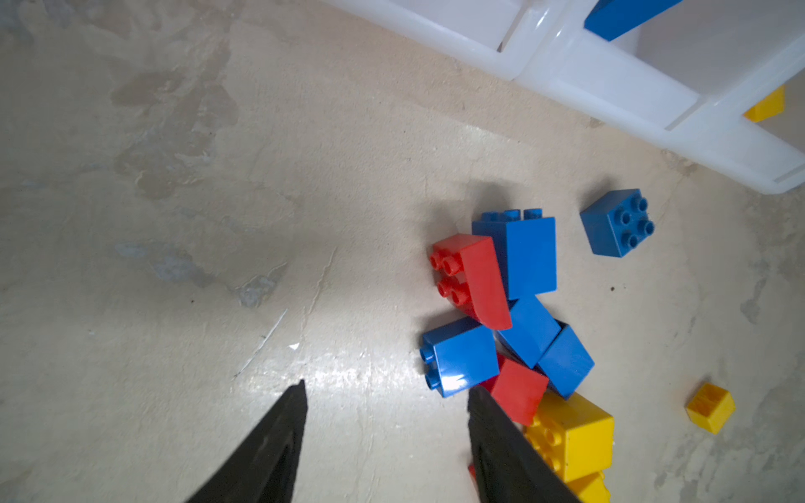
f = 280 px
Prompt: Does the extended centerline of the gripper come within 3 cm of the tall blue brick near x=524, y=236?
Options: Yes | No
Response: No

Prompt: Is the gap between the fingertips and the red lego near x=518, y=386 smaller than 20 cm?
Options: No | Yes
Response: Yes

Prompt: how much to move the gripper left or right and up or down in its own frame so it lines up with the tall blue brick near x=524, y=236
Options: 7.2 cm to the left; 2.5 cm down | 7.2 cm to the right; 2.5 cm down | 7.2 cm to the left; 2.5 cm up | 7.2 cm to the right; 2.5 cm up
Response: 7.2 cm to the right; 2.5 cm up

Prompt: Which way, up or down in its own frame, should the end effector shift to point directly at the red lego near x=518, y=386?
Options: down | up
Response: down

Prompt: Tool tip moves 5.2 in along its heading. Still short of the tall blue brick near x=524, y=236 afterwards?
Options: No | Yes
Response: No

